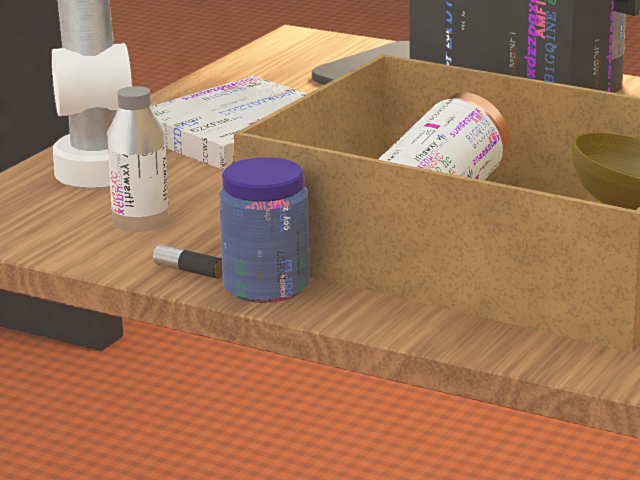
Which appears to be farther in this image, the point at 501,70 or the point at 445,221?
the point at 501,70

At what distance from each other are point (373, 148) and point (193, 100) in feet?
0.820

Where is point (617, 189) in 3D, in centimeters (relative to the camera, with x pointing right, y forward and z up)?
(25.2, 166.7, 4.3)

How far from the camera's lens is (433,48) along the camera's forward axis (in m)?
2.199

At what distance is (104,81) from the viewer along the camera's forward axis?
6.218ft

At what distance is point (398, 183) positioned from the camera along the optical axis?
5.387 ft

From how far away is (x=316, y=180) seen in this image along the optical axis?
168.6cm

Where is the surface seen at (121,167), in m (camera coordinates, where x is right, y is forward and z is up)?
(-0.182, 1.805, 0.066)

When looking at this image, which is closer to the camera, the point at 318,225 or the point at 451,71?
the point at 318,225

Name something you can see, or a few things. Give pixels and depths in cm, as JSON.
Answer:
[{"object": "jar", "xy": [264, 230], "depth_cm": 164.4}]

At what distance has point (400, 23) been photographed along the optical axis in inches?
193.42

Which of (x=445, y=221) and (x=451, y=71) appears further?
(x=451, y=71)

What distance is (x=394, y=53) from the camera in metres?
2.284

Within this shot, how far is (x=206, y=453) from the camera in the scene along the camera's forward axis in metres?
2.907

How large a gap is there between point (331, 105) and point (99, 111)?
236 mm

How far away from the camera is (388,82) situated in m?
1.920

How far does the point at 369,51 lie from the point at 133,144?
56.5 cm

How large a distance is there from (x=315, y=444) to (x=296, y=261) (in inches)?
50.81
